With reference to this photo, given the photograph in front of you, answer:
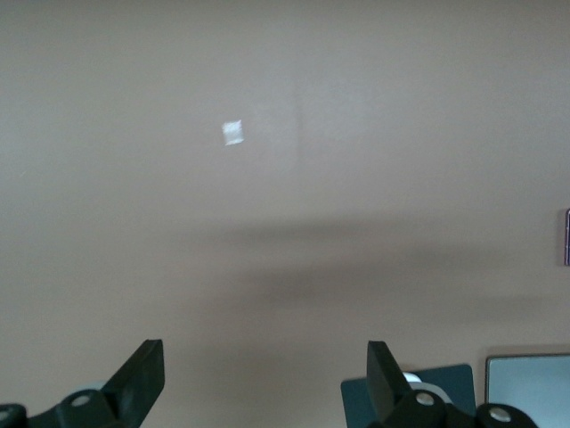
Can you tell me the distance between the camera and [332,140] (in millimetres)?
490

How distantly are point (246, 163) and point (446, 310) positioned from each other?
37.5 centimetres

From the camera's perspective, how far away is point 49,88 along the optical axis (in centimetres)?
49.6

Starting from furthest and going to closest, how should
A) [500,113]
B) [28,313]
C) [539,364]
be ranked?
[28,313]
[539,364]
[500,113]

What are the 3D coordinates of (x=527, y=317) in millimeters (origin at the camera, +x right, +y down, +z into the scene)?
(365, 152, 520)

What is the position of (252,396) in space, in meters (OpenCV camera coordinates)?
(-0.058, 0.293, 0.564)

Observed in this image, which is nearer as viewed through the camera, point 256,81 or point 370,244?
point 256,81

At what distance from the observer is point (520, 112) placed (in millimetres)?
472

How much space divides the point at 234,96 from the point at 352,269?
0.999 ft

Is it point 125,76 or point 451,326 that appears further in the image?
point 451,326

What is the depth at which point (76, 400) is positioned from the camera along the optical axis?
0.104 meters

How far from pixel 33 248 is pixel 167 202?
233 millimetres

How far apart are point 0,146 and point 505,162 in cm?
74.0

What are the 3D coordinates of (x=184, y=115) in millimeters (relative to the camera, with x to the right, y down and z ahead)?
(-148, -147, 494)

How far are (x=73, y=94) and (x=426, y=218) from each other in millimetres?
543

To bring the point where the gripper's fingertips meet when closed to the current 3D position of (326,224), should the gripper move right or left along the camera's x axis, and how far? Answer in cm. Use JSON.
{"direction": "right", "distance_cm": 6.7}

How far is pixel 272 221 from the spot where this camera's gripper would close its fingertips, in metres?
0.354

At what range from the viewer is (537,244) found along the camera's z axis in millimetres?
501

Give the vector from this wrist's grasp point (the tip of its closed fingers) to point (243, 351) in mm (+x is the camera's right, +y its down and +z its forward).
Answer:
(-60, 152, 387)

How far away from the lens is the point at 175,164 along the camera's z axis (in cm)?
50.6

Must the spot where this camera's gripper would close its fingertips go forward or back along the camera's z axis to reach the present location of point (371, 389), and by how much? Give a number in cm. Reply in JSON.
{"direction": "back", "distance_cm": 2.3}

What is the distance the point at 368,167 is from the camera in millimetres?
494

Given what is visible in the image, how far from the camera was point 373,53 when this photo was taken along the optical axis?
0.468m

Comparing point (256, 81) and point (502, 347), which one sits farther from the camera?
point (502, 347)

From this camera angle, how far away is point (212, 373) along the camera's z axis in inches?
22.07

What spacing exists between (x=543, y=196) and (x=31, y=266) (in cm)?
78.3

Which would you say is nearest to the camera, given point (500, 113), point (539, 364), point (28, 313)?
point (500, 113)
